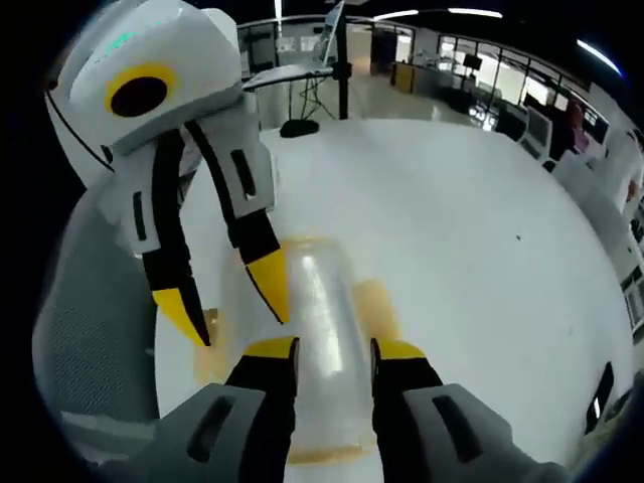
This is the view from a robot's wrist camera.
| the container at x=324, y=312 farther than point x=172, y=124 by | 5.9 in |
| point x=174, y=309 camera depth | 3.8 in |
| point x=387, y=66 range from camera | 151.5 in |
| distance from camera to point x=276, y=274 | 4.4 in |
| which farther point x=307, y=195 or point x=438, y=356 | point x=307, y=195 |
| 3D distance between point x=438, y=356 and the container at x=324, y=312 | 5.2 in |
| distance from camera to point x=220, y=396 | 1.9 in |
